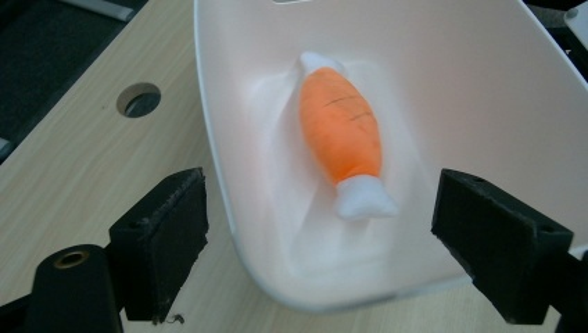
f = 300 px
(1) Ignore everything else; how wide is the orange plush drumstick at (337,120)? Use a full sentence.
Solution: The orange plush drumstick at (337,120) measures 6.0 cm across.
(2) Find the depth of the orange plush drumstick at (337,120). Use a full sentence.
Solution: In camera coordinates, the orange plush drumstick at (337,120) has a depth of 25.3 cm.
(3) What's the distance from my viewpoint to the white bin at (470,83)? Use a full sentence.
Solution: The estimated depth of the white bin at (470,83) from the camera is 24.4 cm.
